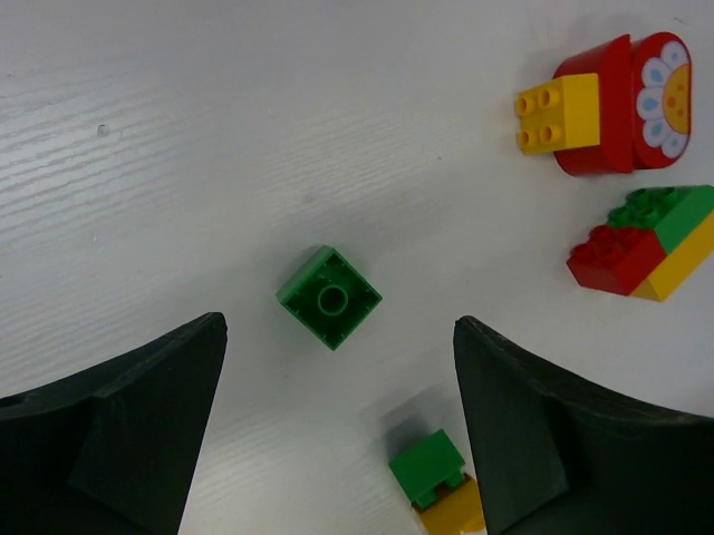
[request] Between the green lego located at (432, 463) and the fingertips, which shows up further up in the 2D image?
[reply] the fingertips
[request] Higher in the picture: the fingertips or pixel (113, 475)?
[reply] the fingertips
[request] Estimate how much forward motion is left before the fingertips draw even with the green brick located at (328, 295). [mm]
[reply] 30
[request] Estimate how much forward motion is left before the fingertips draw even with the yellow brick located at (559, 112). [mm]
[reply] 98
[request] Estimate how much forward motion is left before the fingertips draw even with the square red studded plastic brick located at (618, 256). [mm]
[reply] 64
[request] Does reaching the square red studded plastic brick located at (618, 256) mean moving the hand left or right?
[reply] right
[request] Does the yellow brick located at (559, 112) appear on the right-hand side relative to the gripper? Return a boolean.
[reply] true
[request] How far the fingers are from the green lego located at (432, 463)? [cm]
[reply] 9.7
